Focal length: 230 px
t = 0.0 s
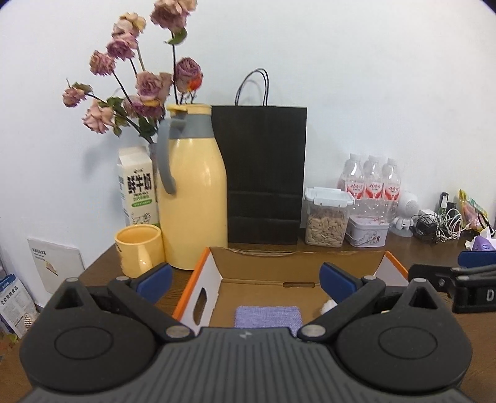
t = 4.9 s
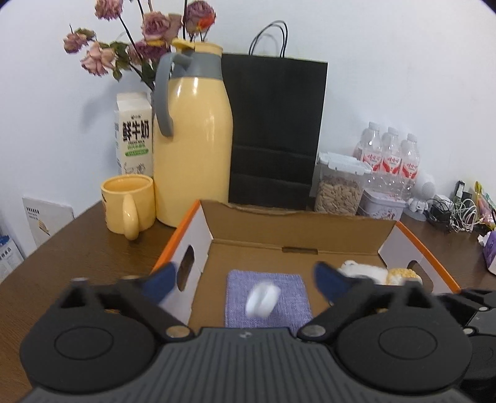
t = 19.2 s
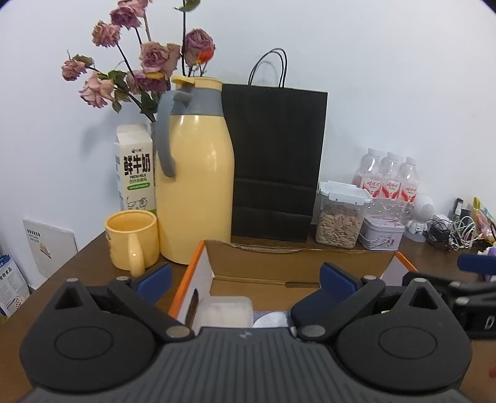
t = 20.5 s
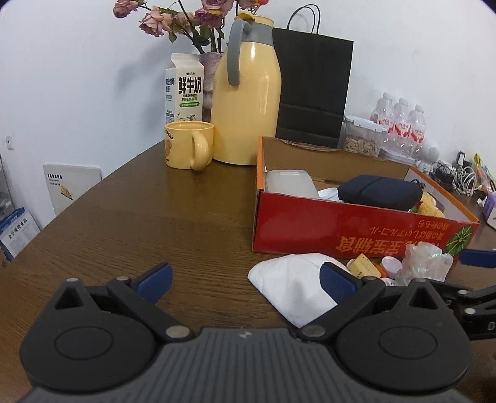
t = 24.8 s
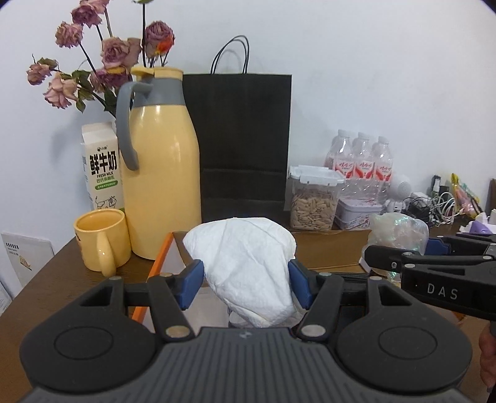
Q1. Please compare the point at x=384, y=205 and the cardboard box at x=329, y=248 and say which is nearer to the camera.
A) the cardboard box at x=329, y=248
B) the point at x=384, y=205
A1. A

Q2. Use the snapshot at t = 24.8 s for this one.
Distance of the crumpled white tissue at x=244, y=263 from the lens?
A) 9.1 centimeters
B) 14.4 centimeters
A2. B

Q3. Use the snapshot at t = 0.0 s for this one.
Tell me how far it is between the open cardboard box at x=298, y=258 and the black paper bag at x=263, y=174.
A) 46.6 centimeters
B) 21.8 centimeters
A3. B

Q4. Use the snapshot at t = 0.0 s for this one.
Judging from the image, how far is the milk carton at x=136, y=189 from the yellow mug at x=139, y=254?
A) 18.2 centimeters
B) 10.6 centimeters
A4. A

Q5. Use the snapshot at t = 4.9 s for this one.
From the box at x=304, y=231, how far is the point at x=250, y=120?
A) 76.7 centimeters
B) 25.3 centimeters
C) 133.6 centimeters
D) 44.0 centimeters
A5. B

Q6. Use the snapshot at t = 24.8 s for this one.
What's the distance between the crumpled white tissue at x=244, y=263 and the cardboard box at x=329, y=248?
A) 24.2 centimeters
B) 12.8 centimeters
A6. A

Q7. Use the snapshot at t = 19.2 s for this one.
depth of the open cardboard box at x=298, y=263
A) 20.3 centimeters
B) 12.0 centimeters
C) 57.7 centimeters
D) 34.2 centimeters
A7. D

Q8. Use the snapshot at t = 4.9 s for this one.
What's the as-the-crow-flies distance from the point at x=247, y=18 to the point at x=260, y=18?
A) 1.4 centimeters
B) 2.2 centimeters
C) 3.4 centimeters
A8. C

